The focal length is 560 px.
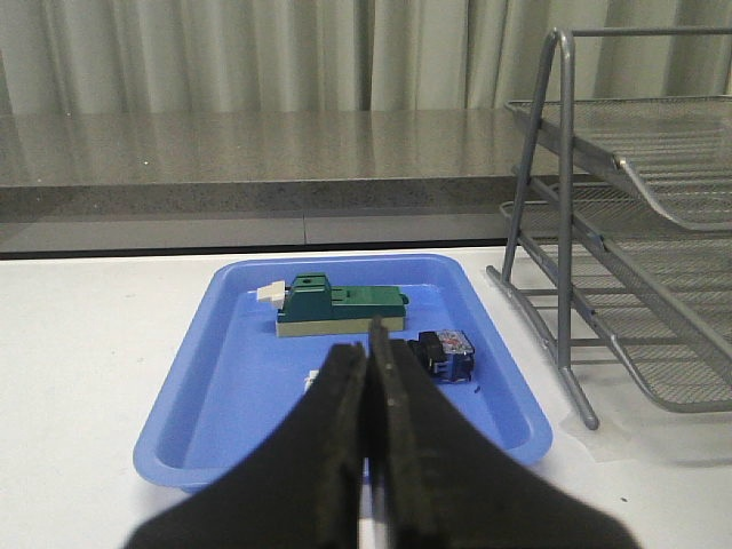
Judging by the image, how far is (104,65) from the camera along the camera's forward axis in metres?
1.25

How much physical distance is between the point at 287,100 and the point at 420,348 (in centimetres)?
94.3

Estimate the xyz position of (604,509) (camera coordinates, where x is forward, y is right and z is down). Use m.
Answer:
(0.342, 0.144, 0.158)

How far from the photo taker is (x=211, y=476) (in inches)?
12.94

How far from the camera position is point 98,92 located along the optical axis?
49.46 inches

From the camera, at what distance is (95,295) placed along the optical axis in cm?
62.0

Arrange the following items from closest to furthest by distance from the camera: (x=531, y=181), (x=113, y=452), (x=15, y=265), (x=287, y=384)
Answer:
(x=113, y=452), (x=287, y=384), (x=531, y=181), (x=15, y=265)

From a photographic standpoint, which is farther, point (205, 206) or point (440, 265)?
point (205, 206)

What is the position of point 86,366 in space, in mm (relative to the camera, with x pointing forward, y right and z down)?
(493, -244, 102)

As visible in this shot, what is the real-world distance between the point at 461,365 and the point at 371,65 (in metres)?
0.97

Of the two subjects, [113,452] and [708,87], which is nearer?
[113,452]

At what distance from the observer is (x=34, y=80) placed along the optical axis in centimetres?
122.0

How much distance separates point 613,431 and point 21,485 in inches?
15.87

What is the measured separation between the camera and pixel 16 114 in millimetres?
1227

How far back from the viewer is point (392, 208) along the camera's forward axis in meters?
0.72

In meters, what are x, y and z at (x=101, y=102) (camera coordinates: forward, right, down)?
(1.264, -0.594, -0.328)

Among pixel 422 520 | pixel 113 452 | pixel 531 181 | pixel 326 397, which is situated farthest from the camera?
pixel 531 181

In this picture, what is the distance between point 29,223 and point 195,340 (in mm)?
370

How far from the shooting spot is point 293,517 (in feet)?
0.20

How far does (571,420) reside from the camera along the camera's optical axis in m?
0.42

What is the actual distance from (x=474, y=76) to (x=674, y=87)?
0.43m

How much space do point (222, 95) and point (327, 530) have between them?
1290mm

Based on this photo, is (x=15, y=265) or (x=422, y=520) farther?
(x=15, y=265)
